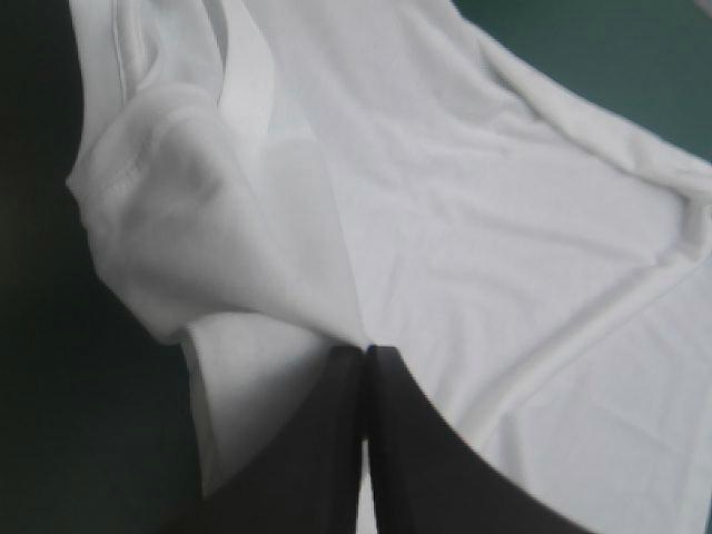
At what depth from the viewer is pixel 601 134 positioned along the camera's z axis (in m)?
0.489

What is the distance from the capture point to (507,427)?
38.3 cm

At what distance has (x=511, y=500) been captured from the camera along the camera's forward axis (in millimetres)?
65

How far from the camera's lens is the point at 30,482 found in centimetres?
30.8

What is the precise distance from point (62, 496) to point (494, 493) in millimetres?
323

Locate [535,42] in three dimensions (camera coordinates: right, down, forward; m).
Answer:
(0.168, -0.185, 0.515)

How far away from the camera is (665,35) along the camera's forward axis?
0.562 m

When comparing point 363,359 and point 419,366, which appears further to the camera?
point 419,366

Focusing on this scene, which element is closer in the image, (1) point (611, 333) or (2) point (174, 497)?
(2) point (174, 497)

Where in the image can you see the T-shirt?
(467, 199)

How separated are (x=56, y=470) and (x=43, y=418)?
3.0cm

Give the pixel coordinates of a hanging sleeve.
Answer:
(168, 213)

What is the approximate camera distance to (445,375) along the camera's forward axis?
380 mm

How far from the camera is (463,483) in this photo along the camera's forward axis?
70mm

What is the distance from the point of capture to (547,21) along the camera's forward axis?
52.7cm

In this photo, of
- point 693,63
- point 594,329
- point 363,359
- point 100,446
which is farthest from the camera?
point 693,63

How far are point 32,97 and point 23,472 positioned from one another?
0.237 m

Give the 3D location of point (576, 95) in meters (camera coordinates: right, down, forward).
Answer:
(0.202, -0.133, 0.504)
